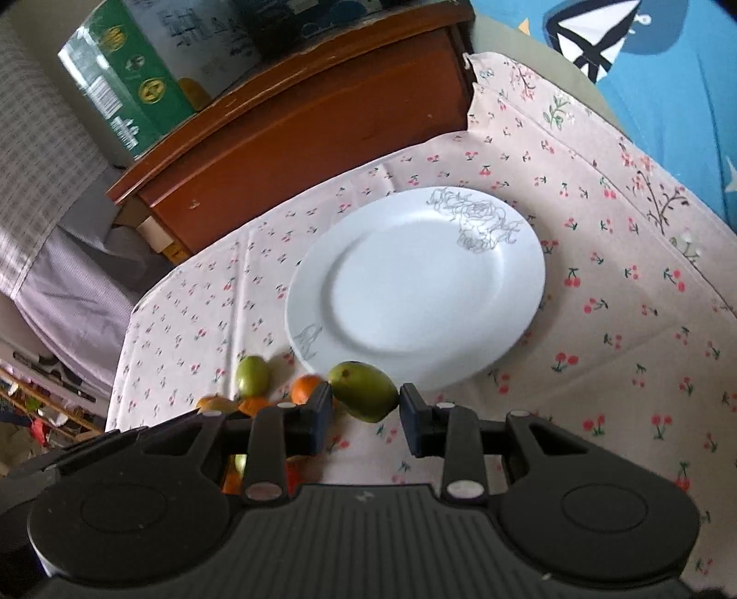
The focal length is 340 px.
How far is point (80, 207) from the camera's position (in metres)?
0.467

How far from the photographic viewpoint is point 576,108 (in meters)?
0.176

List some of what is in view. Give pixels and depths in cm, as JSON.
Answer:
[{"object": "cloth", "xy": [622, 346], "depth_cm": 16.6}, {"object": "brown wooden cabinet", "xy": [300, 129], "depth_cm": 34.9}, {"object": "green pear-shaped fruit", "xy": [364, 390], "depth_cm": 13.9}]

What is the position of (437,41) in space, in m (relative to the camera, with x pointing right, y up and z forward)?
(0.079, 0.290, 0.281)

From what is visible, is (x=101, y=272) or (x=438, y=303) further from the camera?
(x=101, y=272)

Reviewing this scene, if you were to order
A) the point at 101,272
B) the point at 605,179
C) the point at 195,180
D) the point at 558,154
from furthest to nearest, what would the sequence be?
the point at 101,272, the point at 195,180, the point at 558,154, the point at 605,179

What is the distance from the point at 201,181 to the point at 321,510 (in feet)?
1.400

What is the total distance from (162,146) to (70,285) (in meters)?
0.404

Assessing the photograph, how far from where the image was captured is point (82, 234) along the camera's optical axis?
46.1 cm

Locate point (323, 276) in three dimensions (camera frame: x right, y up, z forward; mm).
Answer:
(-36, 30, 303)

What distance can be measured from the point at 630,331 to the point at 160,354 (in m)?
0.465

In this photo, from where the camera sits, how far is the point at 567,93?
17.6cm

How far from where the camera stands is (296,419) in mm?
98

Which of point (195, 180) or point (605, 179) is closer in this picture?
point (605, 179)

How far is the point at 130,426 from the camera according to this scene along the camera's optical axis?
315 mm

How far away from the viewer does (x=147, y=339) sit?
15.67 inches

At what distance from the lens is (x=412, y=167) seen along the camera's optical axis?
14.10 inches

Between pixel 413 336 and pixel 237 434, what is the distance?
16.4 centimetres
